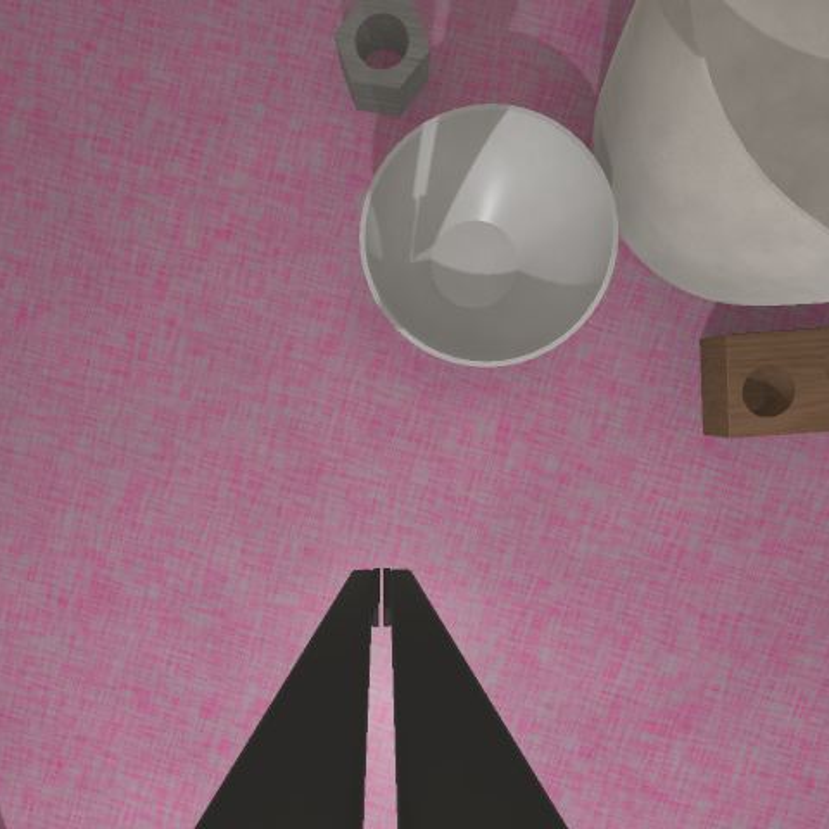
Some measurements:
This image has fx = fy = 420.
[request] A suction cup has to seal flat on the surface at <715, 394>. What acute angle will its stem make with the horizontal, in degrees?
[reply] 0
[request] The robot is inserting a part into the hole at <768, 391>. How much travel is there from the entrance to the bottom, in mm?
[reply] 16
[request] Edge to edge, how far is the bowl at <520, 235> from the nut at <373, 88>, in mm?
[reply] 34
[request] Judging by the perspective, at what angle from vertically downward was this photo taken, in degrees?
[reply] 3
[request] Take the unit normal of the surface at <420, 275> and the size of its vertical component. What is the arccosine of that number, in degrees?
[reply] 40
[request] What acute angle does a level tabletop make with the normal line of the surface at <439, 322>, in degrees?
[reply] 45
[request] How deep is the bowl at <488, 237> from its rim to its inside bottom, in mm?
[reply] 37
